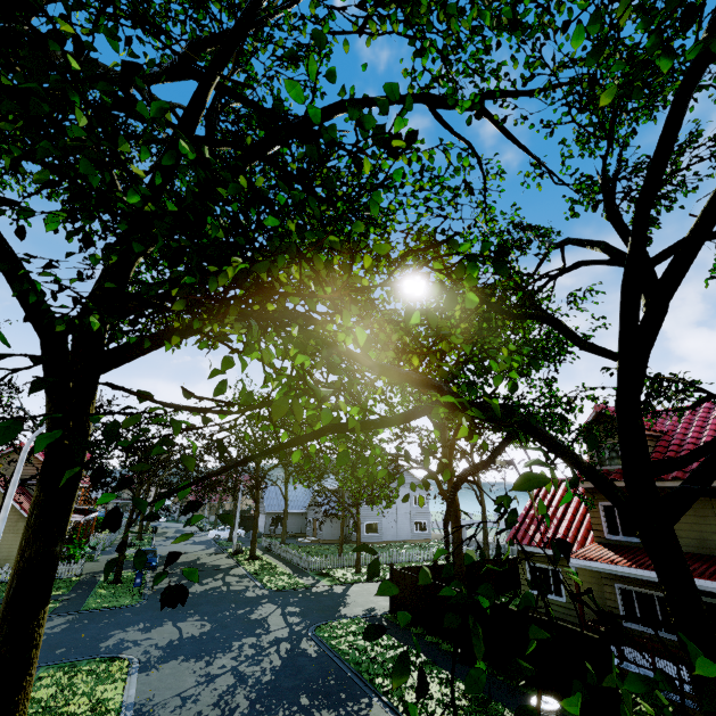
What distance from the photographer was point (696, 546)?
1248 cm

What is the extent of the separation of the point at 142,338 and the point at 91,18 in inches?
669

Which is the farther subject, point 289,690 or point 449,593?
point 289,690

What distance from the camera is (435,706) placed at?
35.4 ft

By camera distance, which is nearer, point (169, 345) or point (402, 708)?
point (169, 345)

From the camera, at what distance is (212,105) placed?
992cm

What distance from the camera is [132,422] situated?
2240 millimetres

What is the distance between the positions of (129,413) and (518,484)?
7.56 ft

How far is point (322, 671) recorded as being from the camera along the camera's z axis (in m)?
13.1

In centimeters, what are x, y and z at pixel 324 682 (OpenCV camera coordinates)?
(-110, 1087, 1228)

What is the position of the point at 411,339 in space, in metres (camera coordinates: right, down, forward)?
(2.24, -0.77, 15.20)

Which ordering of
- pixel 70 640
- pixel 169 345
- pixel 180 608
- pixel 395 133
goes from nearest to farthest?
pixel 395 133, pixel 169 345, pixel 70 640, pixel 180 608

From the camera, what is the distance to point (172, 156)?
2734mm

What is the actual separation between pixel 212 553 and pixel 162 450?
4207 cm

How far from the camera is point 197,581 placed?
2413 millimetres

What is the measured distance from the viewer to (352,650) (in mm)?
14688

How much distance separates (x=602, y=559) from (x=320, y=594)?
53.9 ft

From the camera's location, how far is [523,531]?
19459mm

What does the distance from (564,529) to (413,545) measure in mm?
28292

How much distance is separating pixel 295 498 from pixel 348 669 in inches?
1630

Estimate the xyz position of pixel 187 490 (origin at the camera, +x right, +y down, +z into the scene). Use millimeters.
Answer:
(-1352, 1045, 2903)

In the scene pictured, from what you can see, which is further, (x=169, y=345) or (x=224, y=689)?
(x=224, y=689)

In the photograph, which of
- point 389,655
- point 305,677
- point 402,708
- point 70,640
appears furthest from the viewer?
point 70,640
